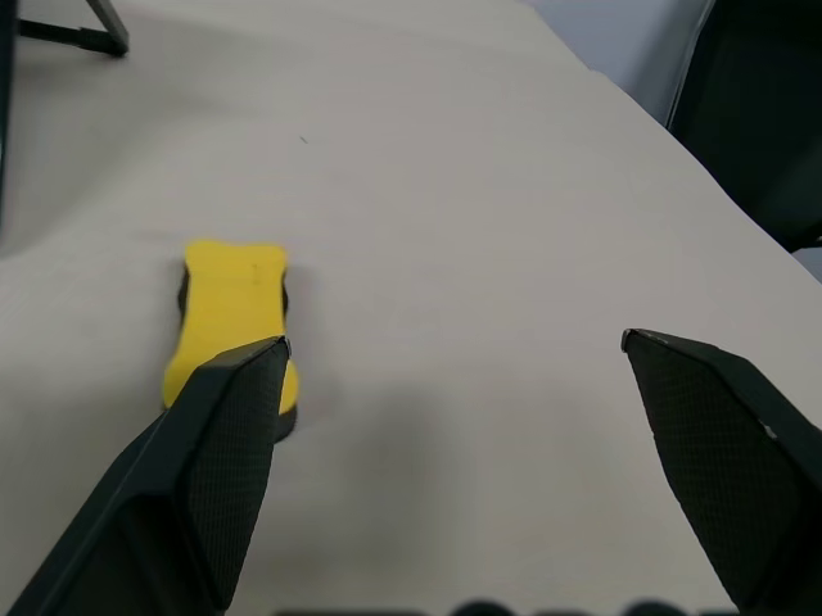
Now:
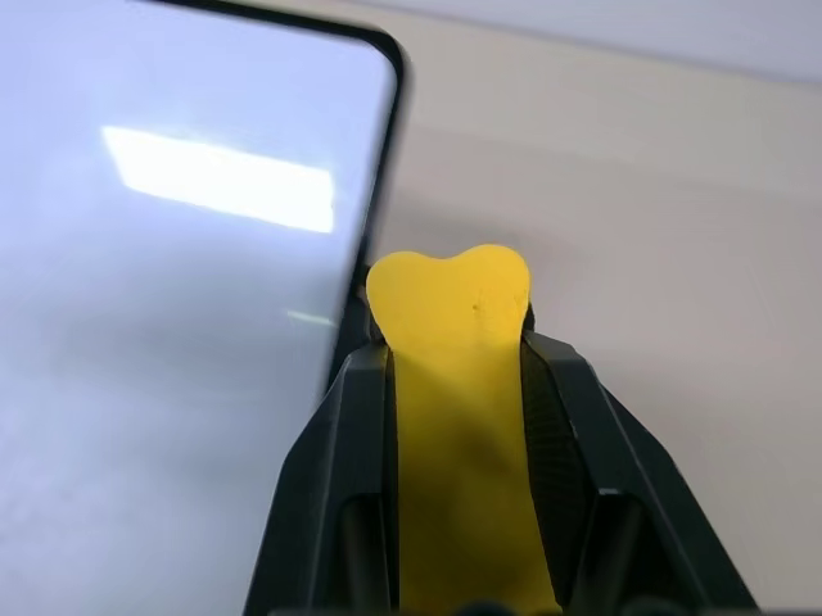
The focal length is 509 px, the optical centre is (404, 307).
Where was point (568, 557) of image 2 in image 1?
on the gripper
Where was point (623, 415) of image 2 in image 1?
on the gripper
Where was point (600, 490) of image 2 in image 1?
on the gripper
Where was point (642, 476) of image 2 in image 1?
on the gripper
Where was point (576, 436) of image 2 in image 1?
on the gripper
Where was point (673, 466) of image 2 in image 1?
on the gripper
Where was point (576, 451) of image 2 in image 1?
on the gripper
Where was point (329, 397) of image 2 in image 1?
on the gripper
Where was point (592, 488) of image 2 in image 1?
on the gripper
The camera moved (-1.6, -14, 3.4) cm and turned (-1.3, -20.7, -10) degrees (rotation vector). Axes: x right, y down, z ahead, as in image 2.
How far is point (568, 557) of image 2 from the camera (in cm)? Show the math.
In image 1: it moves with the camera, so can't triangulate
Estimated depth ≈ 6.8 cm
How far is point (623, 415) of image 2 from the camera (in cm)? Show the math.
In image 1: it moves with the camera, so can't triangulate
Estimated depth ≈ 7.0 cm
